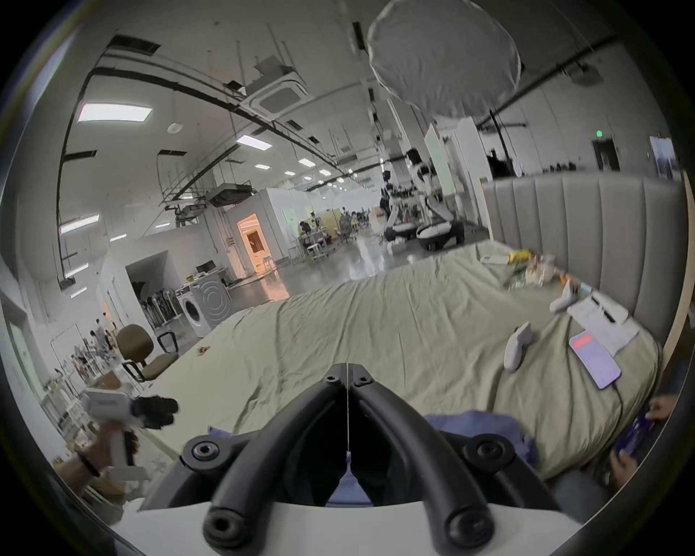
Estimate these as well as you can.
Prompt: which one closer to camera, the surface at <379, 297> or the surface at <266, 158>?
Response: The surface at <379, 297>.

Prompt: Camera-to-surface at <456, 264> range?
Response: 0.92 metres.

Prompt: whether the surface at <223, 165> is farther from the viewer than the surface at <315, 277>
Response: Yes.

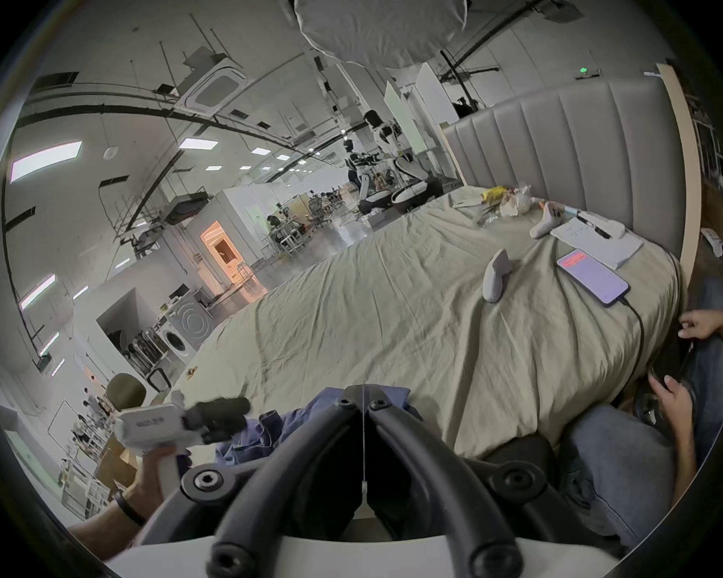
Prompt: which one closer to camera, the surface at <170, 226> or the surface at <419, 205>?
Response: The surface at <419, 205>.

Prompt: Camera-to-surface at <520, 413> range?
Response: 0.20 metres.

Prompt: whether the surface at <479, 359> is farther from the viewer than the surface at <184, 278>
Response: No.

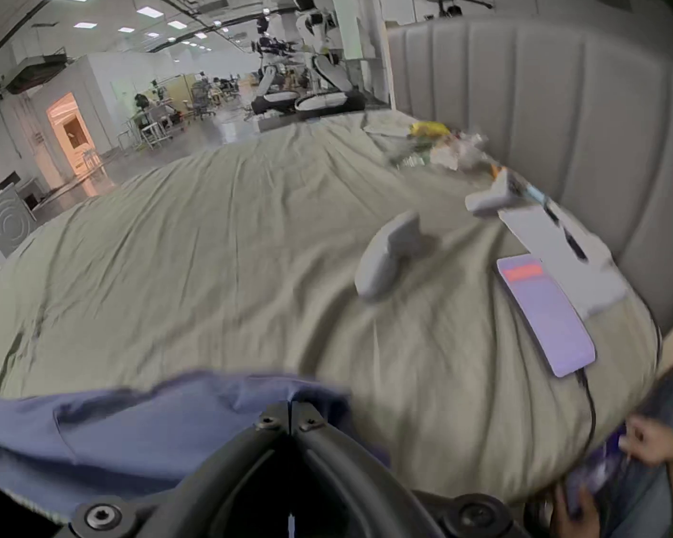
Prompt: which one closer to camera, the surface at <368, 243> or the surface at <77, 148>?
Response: The surface at <368, 243>.

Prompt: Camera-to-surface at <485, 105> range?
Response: 0.51 metres.

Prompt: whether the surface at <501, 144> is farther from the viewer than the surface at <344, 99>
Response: No.

